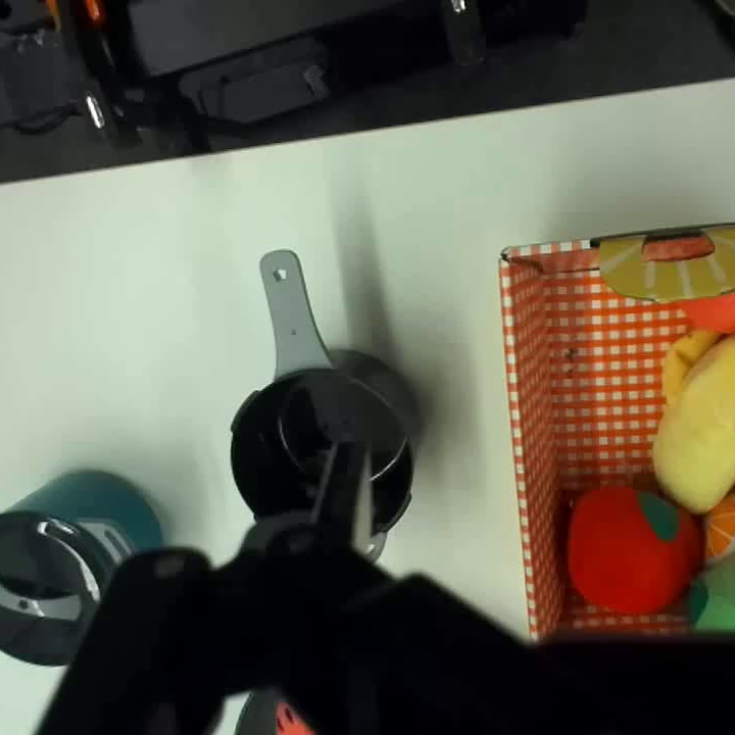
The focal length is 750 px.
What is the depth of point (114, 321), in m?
0.54
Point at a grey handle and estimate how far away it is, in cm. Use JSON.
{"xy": [300, 348], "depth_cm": 45.2}
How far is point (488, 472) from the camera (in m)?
0.54
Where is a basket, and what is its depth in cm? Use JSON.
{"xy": [586, 338], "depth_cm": 49.5}
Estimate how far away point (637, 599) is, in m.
0.47
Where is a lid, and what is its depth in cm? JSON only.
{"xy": [37, 565], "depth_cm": 48.4}
